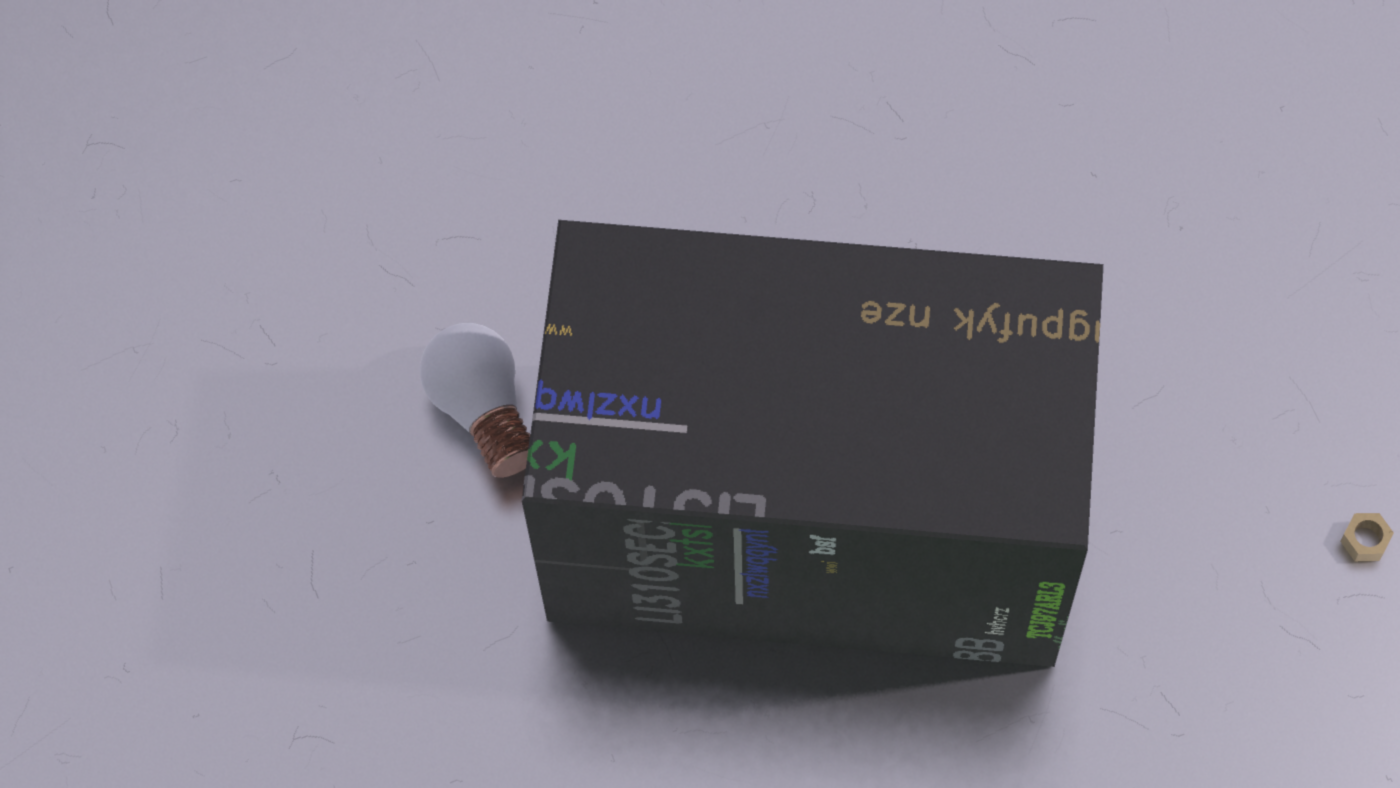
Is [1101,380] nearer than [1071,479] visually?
No

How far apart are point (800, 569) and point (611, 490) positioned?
0.047 meters

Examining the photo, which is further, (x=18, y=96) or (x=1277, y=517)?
(x=18, y=96)

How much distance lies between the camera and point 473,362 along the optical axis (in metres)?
0.686

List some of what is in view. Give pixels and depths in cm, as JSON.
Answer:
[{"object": "bulb", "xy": [478, 392], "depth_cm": 68.6}]

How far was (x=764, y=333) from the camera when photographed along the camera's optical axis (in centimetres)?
62.5

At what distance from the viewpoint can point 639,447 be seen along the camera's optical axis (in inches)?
24.26

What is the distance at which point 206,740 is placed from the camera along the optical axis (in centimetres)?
67.6

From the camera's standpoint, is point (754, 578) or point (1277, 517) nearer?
point (754, 578)

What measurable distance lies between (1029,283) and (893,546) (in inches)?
2.42

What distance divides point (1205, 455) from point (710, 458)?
139mm

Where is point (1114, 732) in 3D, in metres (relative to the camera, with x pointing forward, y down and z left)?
(0.672, 0.074, -0.090)

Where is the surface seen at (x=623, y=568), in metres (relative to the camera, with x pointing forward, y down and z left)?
(0.645, 0.037, 0.016)

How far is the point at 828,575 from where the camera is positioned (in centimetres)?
63.6

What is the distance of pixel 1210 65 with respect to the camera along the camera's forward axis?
0.734 metres

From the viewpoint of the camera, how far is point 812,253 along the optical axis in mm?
632

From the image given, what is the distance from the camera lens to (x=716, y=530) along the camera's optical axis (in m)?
0.618

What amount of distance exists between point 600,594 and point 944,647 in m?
0.076
